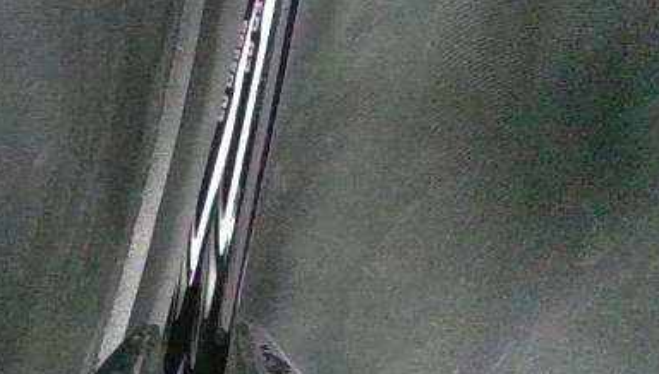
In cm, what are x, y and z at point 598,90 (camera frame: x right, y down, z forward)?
(5.7, -2.0, 17.5)

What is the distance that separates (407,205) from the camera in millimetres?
170

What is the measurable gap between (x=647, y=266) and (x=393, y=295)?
0.186ft

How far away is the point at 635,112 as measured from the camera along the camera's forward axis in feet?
0.578

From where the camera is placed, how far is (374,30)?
0.155 metres

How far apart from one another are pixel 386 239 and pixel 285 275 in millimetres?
25

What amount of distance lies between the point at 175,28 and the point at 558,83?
8.4 centimetres

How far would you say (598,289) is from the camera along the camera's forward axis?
0.587 feet

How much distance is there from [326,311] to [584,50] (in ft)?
0.257

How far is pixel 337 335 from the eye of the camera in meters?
0.170

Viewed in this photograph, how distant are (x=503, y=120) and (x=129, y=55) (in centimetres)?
8.2

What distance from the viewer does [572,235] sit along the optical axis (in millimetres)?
178

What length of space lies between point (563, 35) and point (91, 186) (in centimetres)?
10.5

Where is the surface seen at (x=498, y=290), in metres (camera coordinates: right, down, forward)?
(0.038, 0.024, 0.178)

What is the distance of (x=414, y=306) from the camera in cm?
17.5

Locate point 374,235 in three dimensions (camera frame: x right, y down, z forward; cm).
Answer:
(0.9, 1.1, 16.8)

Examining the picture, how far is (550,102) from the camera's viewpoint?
174mm

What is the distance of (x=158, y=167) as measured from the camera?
15.2 centimetres
